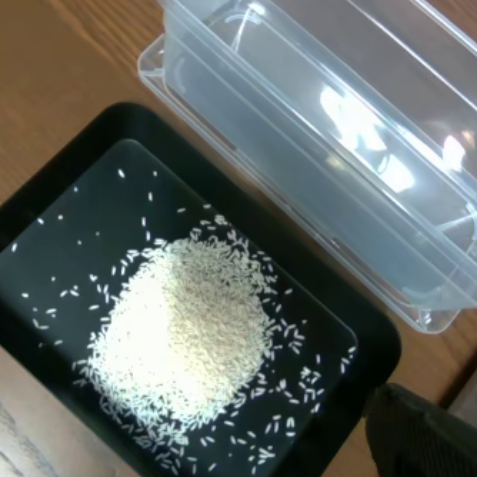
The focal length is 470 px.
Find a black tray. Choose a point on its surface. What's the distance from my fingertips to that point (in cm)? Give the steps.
Where the fingertips would meet: at (166, 410), depth ~ 9.5 cm
Black tray: at (127, 143), depth ~ 36.8 cm
Ahead = object depth - fingertip depth = 36.8 - 9.5 = 27.3 cm
Right of the fingertips ~ -3.4 cm
Down from the fingertips ~ -11.5 cm
Total distance = sqrt(ahead**2 + right**2 + down**2) = sqrt(27.3**2 + (-3.4)**2 + (-11.5)**2) = 29.8 cm
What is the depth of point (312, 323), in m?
0.354
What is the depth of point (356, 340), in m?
0.353
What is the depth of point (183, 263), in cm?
35.1
